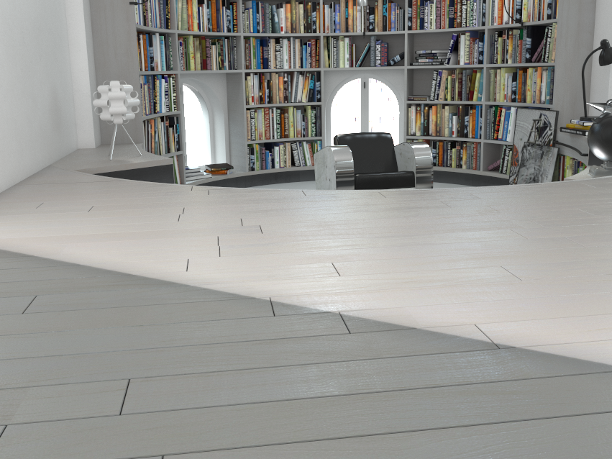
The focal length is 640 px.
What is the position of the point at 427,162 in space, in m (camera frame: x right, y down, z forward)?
(0.98, -0.54, 5.12)

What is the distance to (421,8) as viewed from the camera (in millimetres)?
6783

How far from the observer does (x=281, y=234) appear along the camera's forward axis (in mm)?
2258

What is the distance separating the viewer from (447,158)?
7.06 metres

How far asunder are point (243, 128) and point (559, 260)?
5.34 m

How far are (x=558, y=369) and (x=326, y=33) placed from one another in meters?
6.27

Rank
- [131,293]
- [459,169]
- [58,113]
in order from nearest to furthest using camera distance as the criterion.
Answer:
[131,293]
[58,113]
[459,169]

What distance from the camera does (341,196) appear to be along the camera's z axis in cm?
291

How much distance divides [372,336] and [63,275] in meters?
0.97

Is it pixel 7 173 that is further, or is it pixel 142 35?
pixel 142 35

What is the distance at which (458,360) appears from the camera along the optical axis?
1272mm

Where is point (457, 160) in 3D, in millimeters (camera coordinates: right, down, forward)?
(1659, -760, 6956)

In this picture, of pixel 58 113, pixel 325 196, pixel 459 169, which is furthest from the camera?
pixel 459 169

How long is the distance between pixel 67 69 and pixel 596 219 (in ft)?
12.7

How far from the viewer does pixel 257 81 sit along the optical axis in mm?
6884

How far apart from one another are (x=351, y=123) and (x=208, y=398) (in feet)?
103

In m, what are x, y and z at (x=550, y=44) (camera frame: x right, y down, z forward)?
(2.22, -1.68, 5.72)

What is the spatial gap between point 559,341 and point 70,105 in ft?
14.0

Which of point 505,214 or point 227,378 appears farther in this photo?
point 505,214

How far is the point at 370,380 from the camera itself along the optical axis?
1.20 m

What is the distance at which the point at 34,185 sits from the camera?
3.36m

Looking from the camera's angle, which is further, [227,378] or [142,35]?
[142,35]

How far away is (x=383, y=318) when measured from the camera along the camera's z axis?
4.88ft
